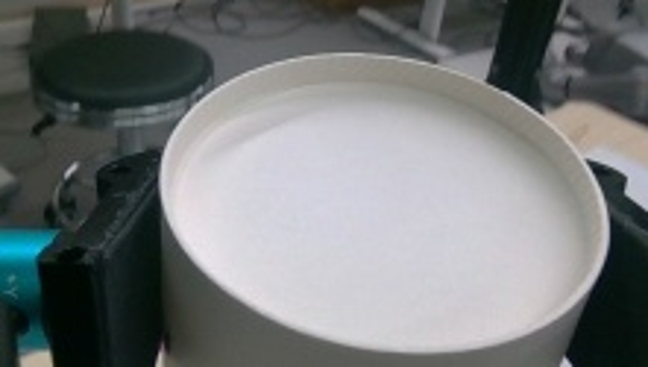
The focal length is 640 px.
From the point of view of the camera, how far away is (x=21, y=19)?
2.261m

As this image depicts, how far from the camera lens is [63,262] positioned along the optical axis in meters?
0.073

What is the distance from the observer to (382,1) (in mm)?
2661

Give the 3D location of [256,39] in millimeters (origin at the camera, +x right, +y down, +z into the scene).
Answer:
(-247, -520, 2305)

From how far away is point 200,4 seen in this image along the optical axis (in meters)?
2.543

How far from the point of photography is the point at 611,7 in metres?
2.986

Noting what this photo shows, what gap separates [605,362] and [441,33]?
2516mm

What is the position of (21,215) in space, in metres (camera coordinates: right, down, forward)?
(-0.678, 0.072, 1.395)

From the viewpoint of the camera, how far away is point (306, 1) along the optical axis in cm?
266.7

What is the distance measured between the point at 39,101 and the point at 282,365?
1.082 metres

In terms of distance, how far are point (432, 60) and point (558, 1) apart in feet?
3.127

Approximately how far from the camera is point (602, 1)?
3.053 metres

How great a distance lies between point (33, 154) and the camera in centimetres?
159.3

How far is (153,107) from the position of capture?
3.402 ft

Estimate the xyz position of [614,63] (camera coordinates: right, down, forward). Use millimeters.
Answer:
(854, -355, 1915)
